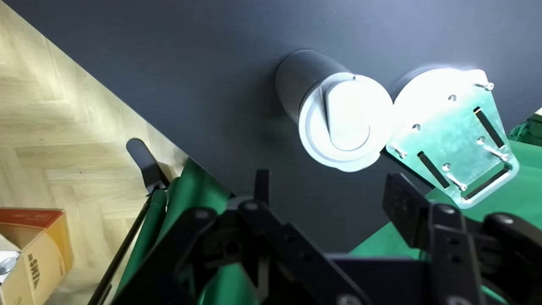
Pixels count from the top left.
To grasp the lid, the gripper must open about 3 in.
